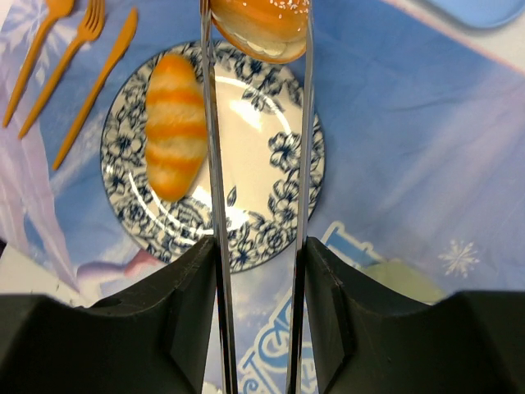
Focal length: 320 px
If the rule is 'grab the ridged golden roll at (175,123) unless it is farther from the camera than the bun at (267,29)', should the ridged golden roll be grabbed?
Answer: No.
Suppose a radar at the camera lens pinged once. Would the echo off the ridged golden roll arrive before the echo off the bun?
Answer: No.
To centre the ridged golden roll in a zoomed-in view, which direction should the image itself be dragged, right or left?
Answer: Right.
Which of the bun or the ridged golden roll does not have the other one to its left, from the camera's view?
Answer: The ridged golden roll.
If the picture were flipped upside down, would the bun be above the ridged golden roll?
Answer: No.
